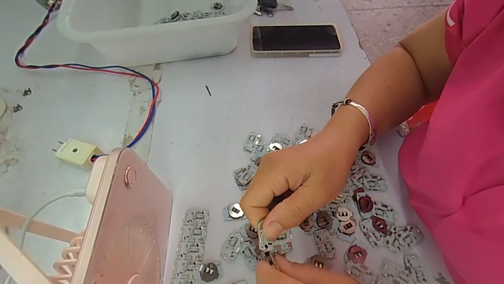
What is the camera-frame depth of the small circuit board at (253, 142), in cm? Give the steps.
Edges: (256, 132), (248, 151)
Physical size across the line of sight ≈ 2.8 cm
Size in the image = √((256 − 248)² + (151 − 132)²) = 21 px
Focal length ≈ 240 px
Depth = focal length × physical size / size in the image = 240 × 2.8 / 21 = 32.0 cm
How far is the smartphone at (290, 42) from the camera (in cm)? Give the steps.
Edges: (250, 42), (341, 40)
Physical size across the line of sight ≈ 17.1 cm
Size in the image = √((341 − 250)² + (42 − 40)²) = 91 px
Depth = focal length × physical size / size in the image = 240 × 17.1 / 91 = 45.1 cm
